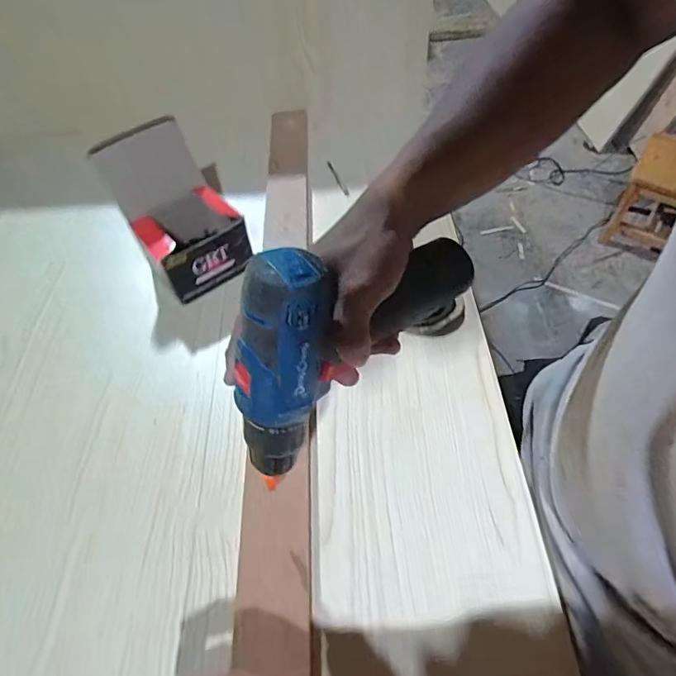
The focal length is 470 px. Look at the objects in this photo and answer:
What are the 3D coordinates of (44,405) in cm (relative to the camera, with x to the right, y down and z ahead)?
(-32.8, 7.5, 52.8)

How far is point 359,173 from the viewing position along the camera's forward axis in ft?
3.812

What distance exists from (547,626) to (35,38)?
45.89 inches

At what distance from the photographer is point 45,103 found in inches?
39.79

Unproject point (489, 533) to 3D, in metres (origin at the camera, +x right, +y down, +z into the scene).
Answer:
(0.147, 0.189, 0.457)

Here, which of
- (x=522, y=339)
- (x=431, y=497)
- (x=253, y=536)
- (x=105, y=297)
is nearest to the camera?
(x=253, y=536)

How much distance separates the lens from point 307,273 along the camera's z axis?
10.06 inches

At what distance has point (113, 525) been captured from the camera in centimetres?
47.9

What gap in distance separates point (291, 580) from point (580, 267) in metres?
1.655

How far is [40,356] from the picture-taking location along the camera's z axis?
56.9cm

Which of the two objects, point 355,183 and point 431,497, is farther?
point 355,183

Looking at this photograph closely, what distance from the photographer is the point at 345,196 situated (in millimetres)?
716

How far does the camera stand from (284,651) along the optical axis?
1.230 ft

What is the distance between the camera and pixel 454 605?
0.403 metres

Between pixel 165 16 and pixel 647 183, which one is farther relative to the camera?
pixel 647 183

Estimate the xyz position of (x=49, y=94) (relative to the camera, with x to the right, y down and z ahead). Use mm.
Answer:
(-605, -511, 993)

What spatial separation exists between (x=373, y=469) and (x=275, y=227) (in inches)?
13.75

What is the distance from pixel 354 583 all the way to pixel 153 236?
0.451m

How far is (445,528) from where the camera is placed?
454 millimetres

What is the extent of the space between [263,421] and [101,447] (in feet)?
0.956

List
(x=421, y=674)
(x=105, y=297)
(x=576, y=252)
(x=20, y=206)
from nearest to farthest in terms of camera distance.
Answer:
1. (x=421, y=674)
2. (x=105, y=297)
3. (x=20, y=206)
4. (x=576, y=252)

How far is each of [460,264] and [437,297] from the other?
0.093 feet
